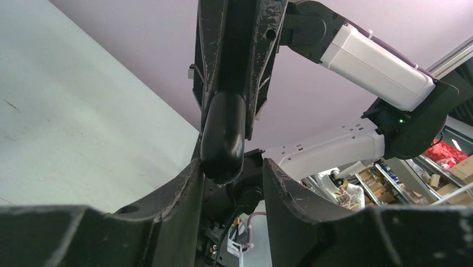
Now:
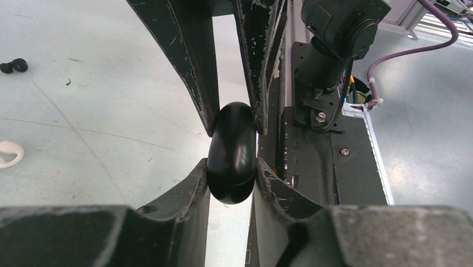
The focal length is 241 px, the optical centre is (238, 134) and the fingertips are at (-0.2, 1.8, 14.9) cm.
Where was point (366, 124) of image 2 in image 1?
[240, 264]
